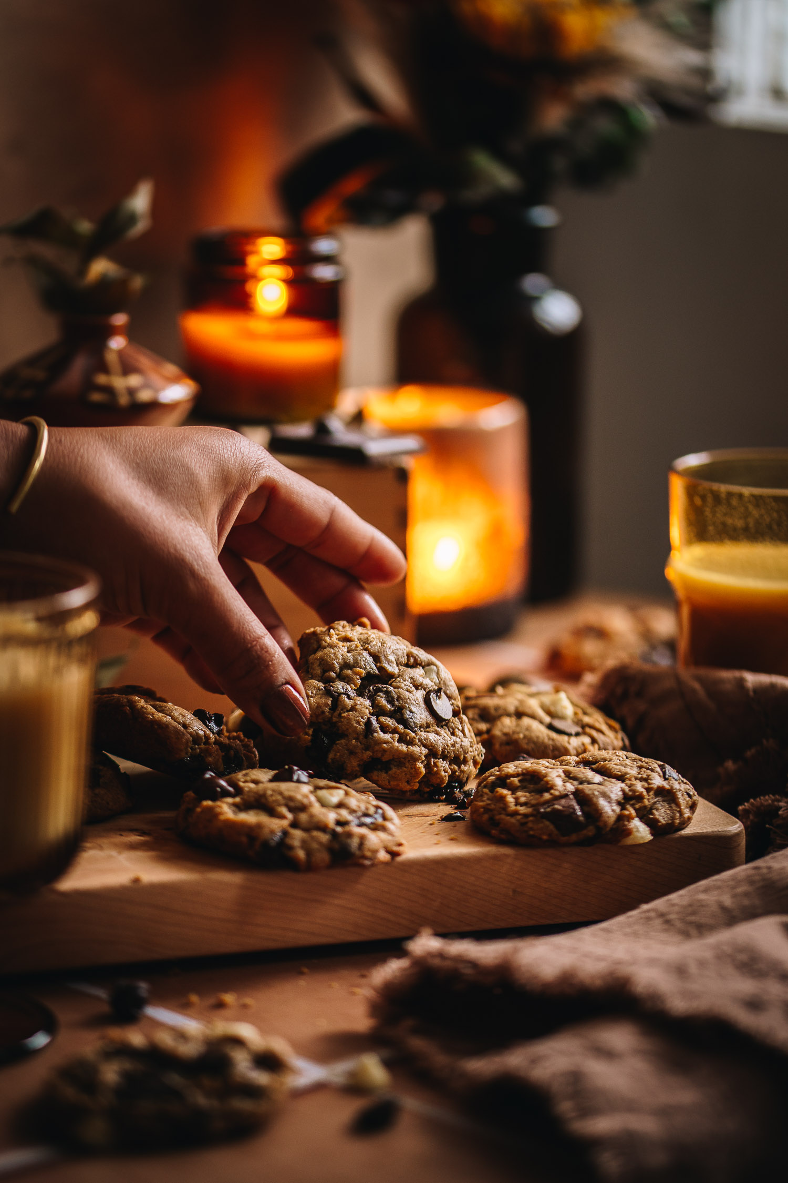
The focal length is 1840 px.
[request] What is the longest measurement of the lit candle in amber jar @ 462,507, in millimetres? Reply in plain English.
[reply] Tip to tip, the lit candle in amber jar @ 462,507 measures about 105 mm.
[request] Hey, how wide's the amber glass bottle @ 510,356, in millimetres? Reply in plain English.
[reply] The amber glass bottle @ 510,356 is approximately 84 mm in width.
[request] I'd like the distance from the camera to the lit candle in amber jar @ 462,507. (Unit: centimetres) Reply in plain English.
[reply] The distance from the camera to the lit candle in amber jar @ 462,507 is 76.2 cm.
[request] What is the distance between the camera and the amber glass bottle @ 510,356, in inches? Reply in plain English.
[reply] The estimated depth of the amber glass bottle @ 510,356 from the camera is 32.7 in.
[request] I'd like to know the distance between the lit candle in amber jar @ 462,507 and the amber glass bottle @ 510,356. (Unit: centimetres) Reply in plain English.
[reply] Between the lit candle in amber jar @ 462,507 and the amber glass bottle @ 510,356, the distance is 10.1 cm.
